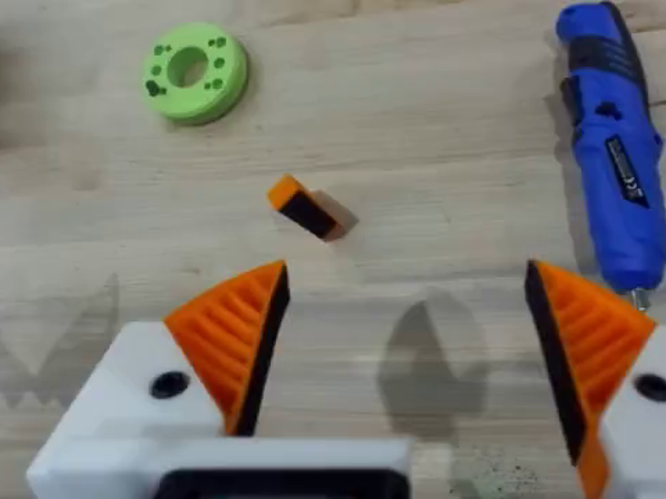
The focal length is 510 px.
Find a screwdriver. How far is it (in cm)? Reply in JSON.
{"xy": [618, 139], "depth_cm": 32.1}
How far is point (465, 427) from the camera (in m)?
0.342
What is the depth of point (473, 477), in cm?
33.5
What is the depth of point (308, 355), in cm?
37.2
